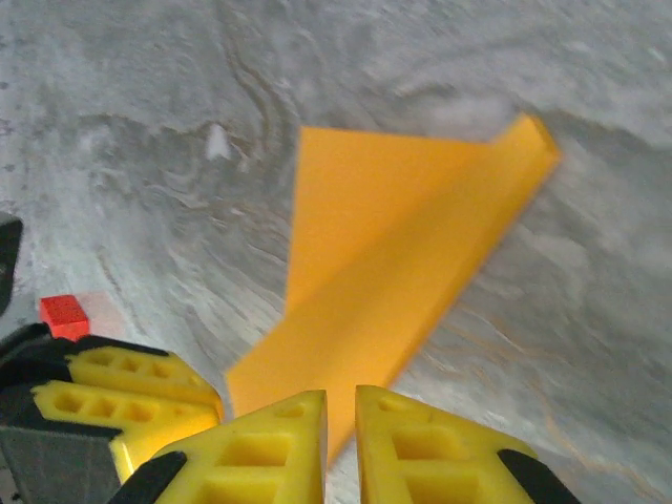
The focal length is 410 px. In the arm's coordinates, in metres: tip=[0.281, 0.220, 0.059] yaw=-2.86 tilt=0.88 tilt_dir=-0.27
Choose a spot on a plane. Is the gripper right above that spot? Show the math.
Plane: pixel (389, 242)
Spot straight below the gripper: (444, 365)
Gap right in the picture ~ -0.017 m
Gap up in the picture ~ 0.038 m
Picture right, in the arm's axes = (cos(yaw), sin(yaw)) = (cos(-2.86), sin(-2.86)) = (-0.961, -0.278)
Picture up, in the arm's axes = (-sin(yaw), cos(yaw)) = (0.278, -0.961)
Move = gap right * picture right + gap up * picture up = -0.017 * (-0.961, -0.278) + 0.038 * (0.278, -0.961) = (0.027, -0.032) m
Target = tip + move = (0.281, 0.220) + (0.027, -0.032) = (0.308, 0.188) m
Distance to move = sqrt(0.027**2 + (-0.032)**2) = 0.042 m
Lined up (within 0.02 m)? 0.042 >= 0.02, so no
